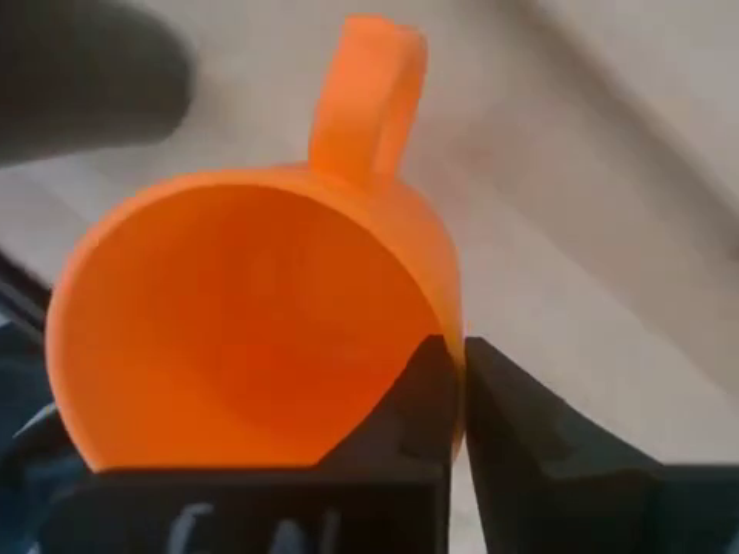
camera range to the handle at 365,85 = 99 mm
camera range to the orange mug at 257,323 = 153 mm
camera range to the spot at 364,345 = 157 mm
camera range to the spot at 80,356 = 107 mm
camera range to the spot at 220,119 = 211 mm
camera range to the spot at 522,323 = 213 mm
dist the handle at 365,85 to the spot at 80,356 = 78 mm
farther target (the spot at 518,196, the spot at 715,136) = The spot at 518,196
